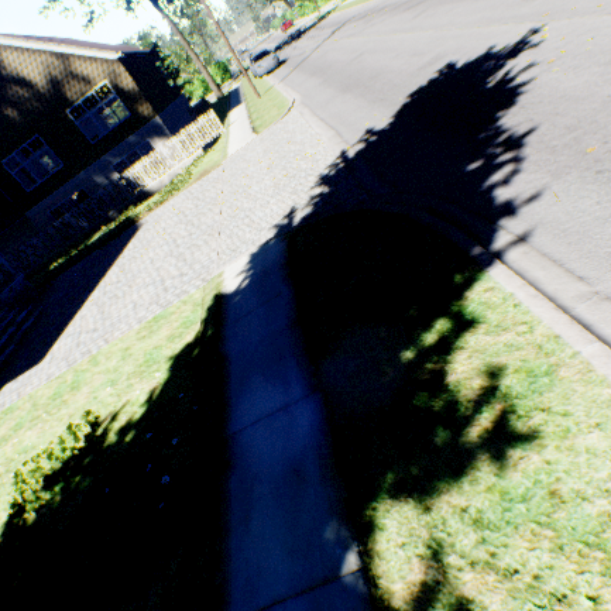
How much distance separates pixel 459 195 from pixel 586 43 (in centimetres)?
398

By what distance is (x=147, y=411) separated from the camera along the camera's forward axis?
19.9 feet

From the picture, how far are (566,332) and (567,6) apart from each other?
9.14 metres

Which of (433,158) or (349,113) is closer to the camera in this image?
(433,158)

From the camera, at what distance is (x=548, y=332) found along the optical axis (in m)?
3.64

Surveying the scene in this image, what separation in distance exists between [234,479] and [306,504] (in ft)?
2.91

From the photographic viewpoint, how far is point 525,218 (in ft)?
16.6

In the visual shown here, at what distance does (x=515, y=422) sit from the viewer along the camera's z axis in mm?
3198

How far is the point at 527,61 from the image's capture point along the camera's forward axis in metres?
8.39

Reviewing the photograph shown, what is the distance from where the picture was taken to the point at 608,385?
121 inches

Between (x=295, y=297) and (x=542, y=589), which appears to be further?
(x=295, y=297)

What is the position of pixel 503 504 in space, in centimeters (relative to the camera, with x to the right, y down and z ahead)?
(118, 121, 283)

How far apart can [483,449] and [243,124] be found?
21013 millimetres

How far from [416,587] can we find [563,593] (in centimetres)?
75

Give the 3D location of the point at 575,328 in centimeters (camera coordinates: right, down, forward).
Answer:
(199, 17, 355)

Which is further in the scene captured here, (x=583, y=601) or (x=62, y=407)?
(x=62, y=407)

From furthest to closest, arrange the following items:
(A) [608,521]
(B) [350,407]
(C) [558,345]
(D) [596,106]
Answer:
(D) [596,106] → (B) [350,407] → (C) [558,345] → (A) [608,521]

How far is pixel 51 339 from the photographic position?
11.4 m

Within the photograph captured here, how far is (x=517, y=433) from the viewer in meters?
3.13

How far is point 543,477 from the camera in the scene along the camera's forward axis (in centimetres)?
284

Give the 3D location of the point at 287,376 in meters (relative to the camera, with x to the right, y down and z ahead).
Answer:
(-0.22, 0.77, 4.89)

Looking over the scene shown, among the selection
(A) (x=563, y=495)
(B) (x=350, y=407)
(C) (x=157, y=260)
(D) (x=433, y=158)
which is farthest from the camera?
(C) (x=157, y=260)

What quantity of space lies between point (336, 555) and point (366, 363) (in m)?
1.78
